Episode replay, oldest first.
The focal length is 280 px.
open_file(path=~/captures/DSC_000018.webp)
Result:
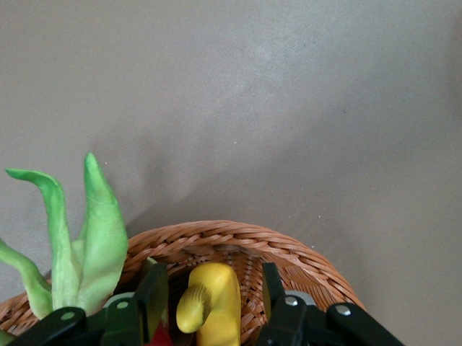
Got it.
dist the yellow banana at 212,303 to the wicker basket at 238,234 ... 0.045m
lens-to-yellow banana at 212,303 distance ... 0.167m
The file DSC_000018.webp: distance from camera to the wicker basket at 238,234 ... 0.189m
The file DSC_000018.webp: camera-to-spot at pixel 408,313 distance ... 0.279m
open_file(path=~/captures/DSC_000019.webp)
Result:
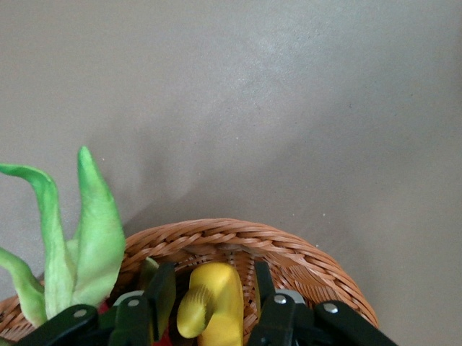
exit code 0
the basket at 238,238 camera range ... 0.178m
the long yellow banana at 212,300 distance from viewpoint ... 0.155m
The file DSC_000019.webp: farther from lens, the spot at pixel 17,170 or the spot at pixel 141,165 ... The spot at pixel 141,165
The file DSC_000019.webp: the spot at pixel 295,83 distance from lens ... 0.242m
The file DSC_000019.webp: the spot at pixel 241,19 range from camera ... 0.233m
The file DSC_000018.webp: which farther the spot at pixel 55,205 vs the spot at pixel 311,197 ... The spot at pixel 311,197
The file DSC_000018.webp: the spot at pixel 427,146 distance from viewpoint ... 0.269m
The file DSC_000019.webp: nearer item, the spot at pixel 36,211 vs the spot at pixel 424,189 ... The spot at pixel 36,211
